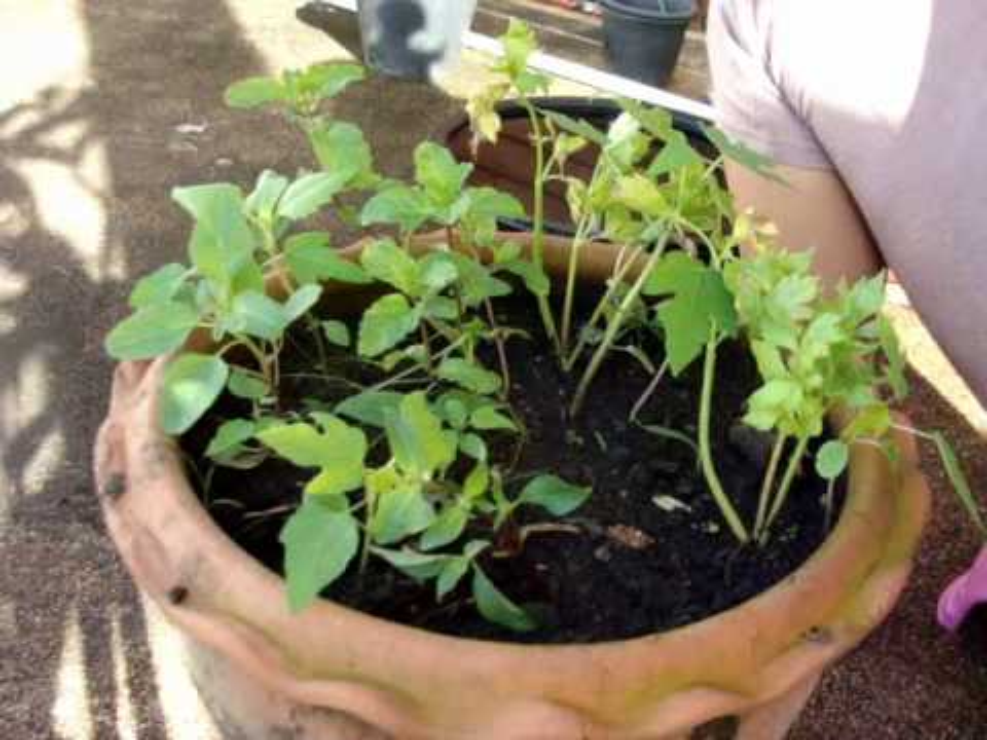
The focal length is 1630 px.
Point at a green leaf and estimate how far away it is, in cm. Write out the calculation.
Position in the image: (689, 307)
Opposite edges: (685, 253), (693, 358)
Size in pixels = sqrt((693 - 685)^2 + (358 - 253)^2) = 105 px
True size ≈ 6.0 cm
Distance = focal length * true size / size in pixels = 1630 * 6.0 / 105 = 93.1 cm
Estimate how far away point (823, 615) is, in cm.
92.6
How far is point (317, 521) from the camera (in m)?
0.88
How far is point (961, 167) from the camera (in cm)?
111.6
